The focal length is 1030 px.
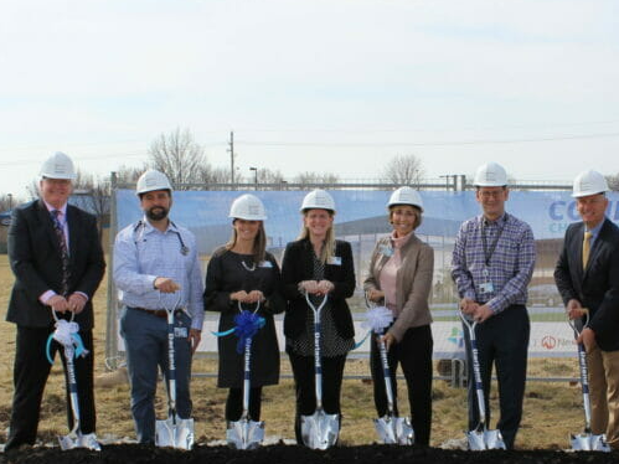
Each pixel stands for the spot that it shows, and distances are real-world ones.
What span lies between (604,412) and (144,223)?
11.1ft

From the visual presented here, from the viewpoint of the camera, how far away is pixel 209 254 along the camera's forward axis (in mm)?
9816

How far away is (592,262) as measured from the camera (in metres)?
6.60

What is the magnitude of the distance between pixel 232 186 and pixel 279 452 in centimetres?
405

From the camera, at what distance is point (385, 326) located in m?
6.79

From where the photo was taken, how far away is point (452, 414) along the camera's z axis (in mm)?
8844

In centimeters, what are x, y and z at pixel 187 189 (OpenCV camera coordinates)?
(-114, -40, 1000)

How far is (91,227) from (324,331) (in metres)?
1.74

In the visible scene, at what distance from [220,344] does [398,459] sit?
5.62 feet

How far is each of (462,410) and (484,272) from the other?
2.69m

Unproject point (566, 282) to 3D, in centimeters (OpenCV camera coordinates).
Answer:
(174, 34, 684)

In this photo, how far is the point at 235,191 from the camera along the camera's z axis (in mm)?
9717

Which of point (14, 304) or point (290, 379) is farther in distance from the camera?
point (290, 379)

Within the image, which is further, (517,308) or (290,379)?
(290,379)

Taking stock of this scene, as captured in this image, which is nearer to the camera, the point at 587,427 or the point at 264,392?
the point at 587,427

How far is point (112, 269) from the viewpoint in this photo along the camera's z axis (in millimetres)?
7350

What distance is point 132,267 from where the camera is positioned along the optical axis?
6979 millimetres

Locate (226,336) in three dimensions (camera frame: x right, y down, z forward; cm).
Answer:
(-56, 72, 708)

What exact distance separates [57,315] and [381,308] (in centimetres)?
212

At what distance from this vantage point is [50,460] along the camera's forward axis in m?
6.18

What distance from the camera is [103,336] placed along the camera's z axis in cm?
1726
